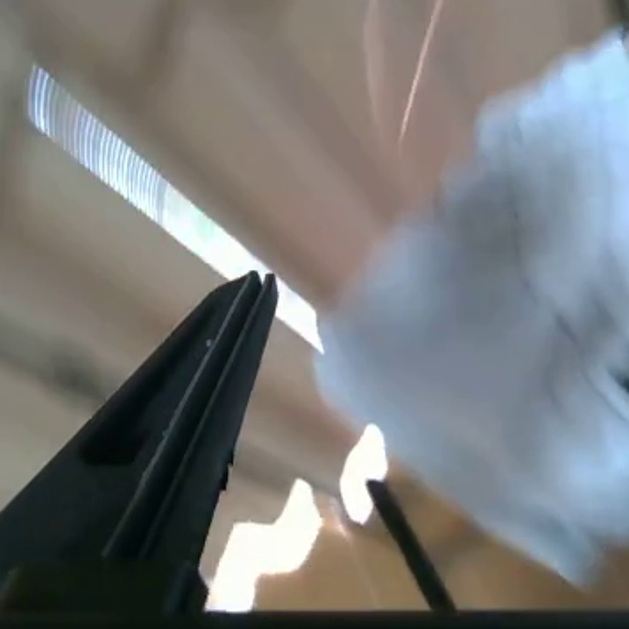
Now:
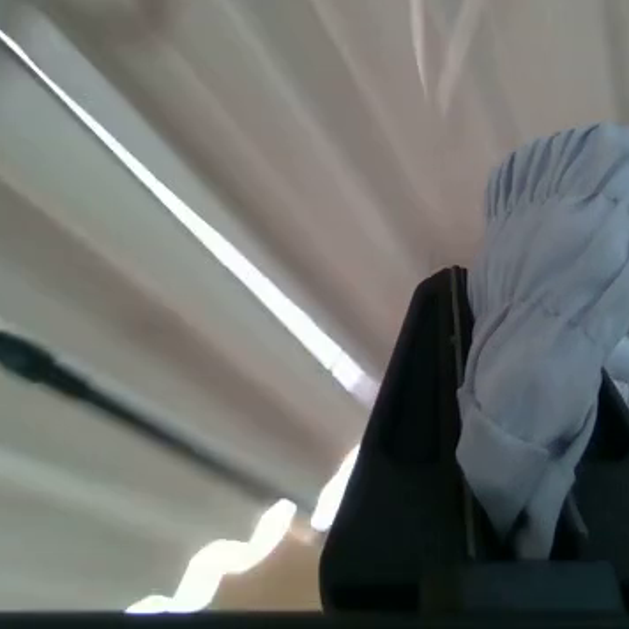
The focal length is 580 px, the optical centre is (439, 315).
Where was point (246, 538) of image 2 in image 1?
[269, 519]
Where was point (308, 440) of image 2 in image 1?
[326, 430]
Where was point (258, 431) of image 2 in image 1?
[280, 423]
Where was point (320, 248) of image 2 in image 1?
[325, 251]
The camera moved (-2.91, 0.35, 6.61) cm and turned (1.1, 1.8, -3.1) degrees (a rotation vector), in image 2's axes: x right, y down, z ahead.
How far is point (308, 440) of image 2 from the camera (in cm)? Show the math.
Same point in image 1: (326, 430)
Lens distortion: small
With the camera's turn undone = (326, 430) rotated by (-1.1, -1.8, 3.1) degrees = (300, 436)
Disparity in x = 300 - 308 = -8 px, too small to triangulate
Depth ≈ 112.3 cm
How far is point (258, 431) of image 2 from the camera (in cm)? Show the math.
Same point in image 1: (280, 423)
Lens distortion: small
With the camera's turn undone = (280, 423) rotated by (-1.1, -1.8, 3.1) degrees = (254, 426)
Disparity in y = 426 - 431 = -5 px, too small to triangulate
Depth ≈ 100.8 cm
